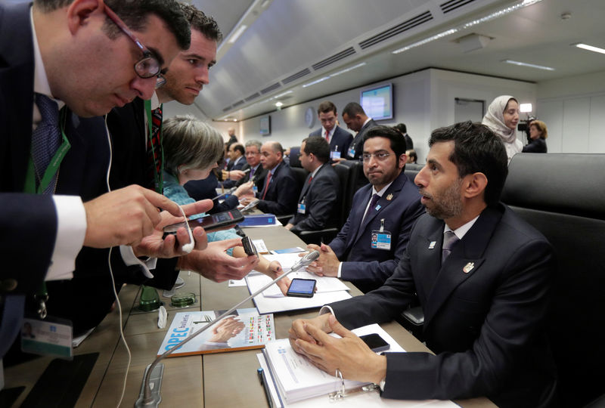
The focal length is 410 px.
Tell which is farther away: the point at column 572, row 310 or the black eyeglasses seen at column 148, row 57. point at column 572, row 310
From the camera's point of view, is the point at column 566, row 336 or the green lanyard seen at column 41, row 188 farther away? point at column 566, row 336
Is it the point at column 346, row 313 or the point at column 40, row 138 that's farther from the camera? point at column 346, row 313
